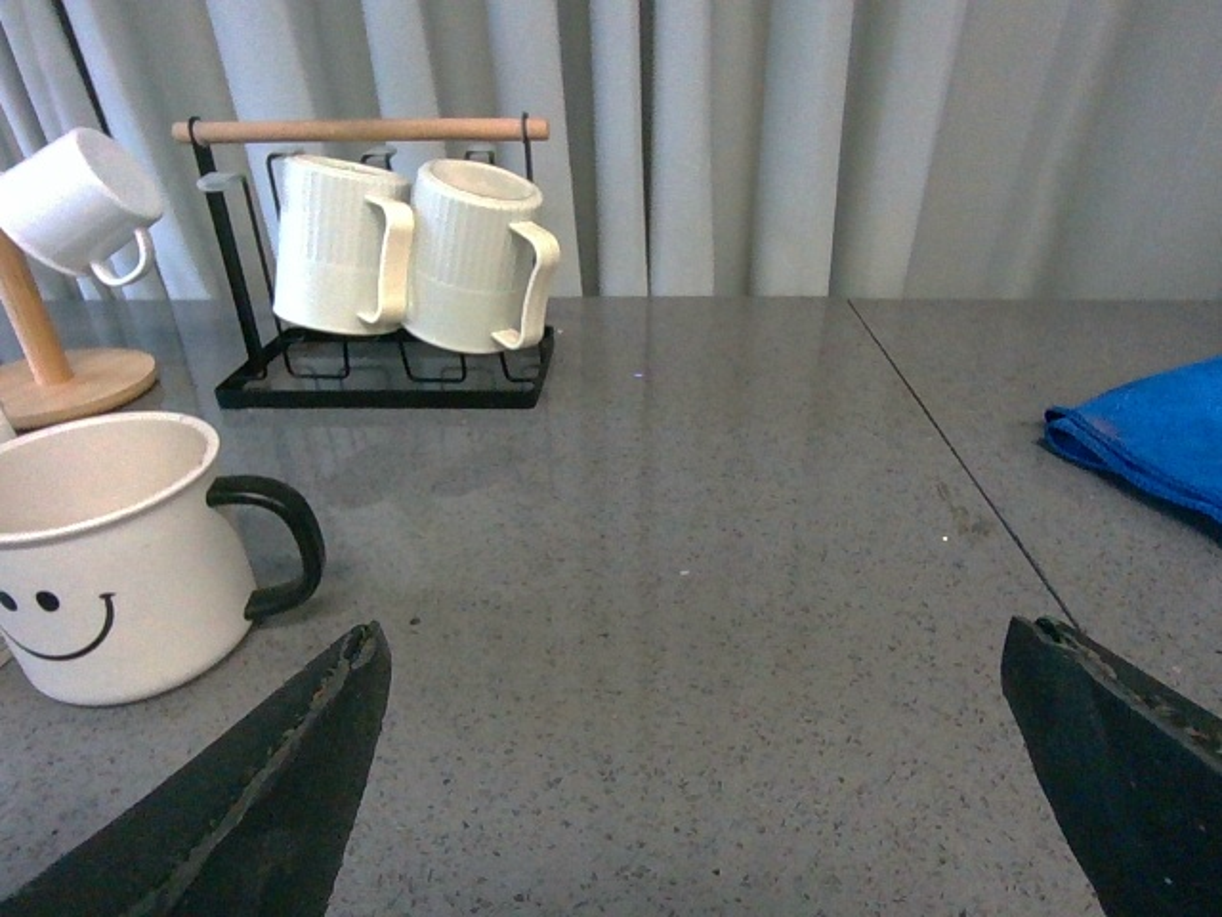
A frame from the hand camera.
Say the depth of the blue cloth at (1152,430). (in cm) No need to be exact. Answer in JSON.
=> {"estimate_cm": 42}
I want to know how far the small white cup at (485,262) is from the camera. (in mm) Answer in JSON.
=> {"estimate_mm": 436}
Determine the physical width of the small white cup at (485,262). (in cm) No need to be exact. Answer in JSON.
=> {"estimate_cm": 9}
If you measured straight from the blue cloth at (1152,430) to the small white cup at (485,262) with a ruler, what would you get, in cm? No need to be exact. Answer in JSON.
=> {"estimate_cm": 39}
